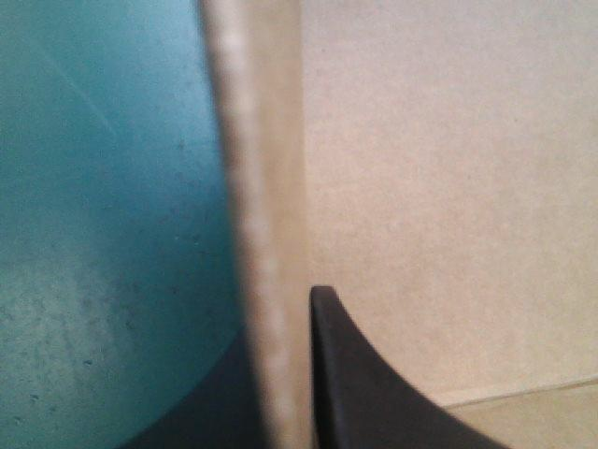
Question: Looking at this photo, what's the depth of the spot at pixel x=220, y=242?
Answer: 228 millimeters

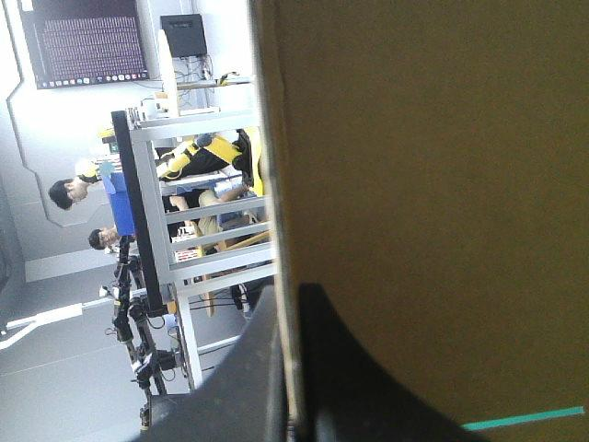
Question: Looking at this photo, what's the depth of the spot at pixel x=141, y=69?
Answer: 4947 millimeters

